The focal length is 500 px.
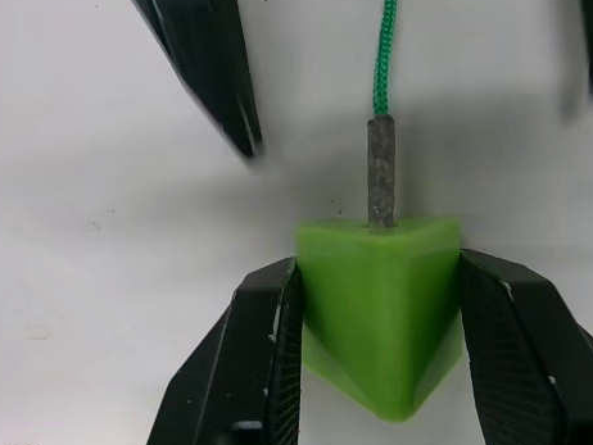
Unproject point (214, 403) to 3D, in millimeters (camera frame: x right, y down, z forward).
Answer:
(-10, 22, 61)

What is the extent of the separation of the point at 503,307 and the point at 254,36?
0.231ft

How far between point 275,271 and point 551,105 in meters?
0.064

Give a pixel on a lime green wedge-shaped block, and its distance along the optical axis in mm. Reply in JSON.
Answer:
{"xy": [380, 314], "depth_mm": 78}

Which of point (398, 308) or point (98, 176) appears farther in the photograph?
point (98, 176)

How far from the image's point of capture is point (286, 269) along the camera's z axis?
8.9 cm

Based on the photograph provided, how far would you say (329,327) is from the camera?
3.52 inches

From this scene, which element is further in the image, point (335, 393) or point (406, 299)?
point (335, 393)

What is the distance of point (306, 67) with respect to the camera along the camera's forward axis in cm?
10.1

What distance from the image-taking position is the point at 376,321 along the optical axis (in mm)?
78

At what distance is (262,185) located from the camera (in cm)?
10.2

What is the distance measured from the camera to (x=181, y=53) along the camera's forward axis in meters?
0.078

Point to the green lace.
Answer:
(388, 21)

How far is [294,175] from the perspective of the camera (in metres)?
0.102

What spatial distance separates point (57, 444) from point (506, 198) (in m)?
0.106

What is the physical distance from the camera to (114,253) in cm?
10.7

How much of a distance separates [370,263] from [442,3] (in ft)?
0.188

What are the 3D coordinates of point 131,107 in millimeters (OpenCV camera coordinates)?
(-34, -24, 106)
